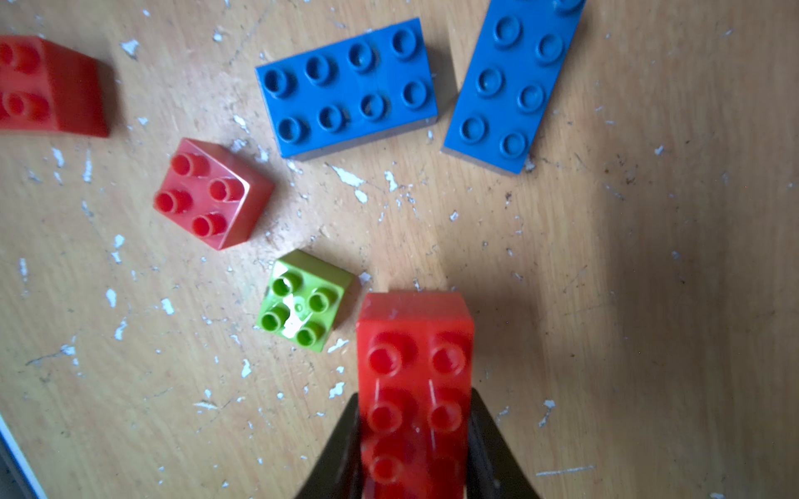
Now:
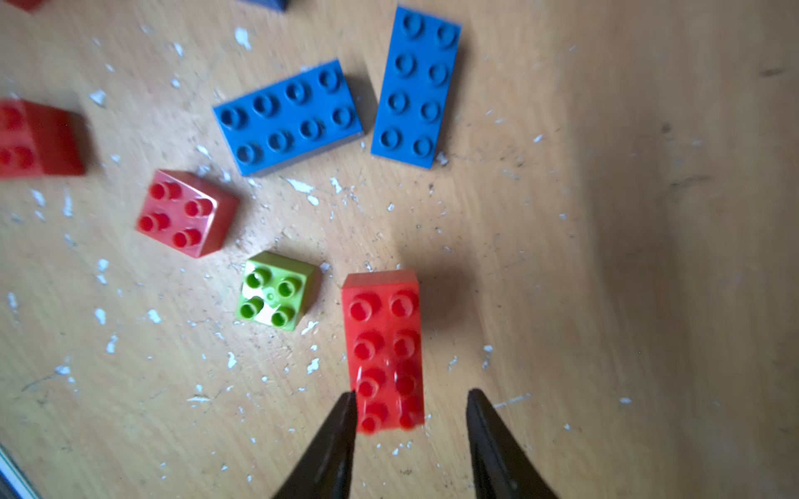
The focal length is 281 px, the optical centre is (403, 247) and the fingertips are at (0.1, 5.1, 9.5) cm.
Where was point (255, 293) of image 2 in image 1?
[281, 301]
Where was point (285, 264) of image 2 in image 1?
[319, 270]
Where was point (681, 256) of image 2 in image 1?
out of view
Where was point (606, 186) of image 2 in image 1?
[742, 223]
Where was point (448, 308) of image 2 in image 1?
[508, 348]
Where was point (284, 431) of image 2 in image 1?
[294, 457]
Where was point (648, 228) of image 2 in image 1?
[790, 285]
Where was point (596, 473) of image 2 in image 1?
out of view
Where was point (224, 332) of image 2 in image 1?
[241, 336]
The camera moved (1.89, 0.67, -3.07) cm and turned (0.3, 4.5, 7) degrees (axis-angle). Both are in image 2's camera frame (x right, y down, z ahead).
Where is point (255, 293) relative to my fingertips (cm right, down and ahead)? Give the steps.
In image 1: (281, 301)
Lens distortion: small
Corrected for the turn = (281, 301) rotated by (-0.3, -4.5, -7) degrees = (262, 321)
Disparity in y = 321 - 293 = 28 px
Pixels from centre = 321 - 247 = 74 px
Depth = (focal length * move down - pixels from centre * move ahead) / disparity = (281 * 0.67 - 74 * (-3.07)) / 28 = (188.27 - (-227.18)) / 28 = 415.45 / 28 = 14.8 cm
Right of the camera ~ -7.9 cm
Down from the camera ~ 2.3 cm
Offset = (right, down, depth) - fingertips = (-7.9, 2.3, 14.8) - (0.1, 5.1, 9.5) = (-8.0, -2.8, 5.3) cm
Between the fingers? no
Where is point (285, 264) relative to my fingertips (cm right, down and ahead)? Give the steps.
In image 1: (319, 270)
Lens distortion: small
Corrected for the turn = (319, 270) rotated by (-0.3, -4.5, -7) degrees = (298, 284)
Disparity in y = 284 - 264 = 20 px
Pixels from centre = 284 - 247 = 37 px
Depth = (focal length * move down - pixels from centre * move ahead) / disparity = (281 * 0.67 - 37 * (-3.07)) / 20 = (188.27 - (-113.59)) / 20 = 301.86 / 20 = 15.1 cm
Right of the camera = (x - centre x) * depth / focal length = (285 - 403) * 15.1 / 281 = -6.3 cm
Down from the camera = (y - centre y) * depth / focal length = (264 - 247) * 15.1 / 281 = 0.9 cm
Offset = (right, down, depth) - fingertips = (-6.3, 0.9, 15.1) - (0.1, 5.1, 9.5) = (-6.4, -4.2, 5.6) cm
Between the fingers? no
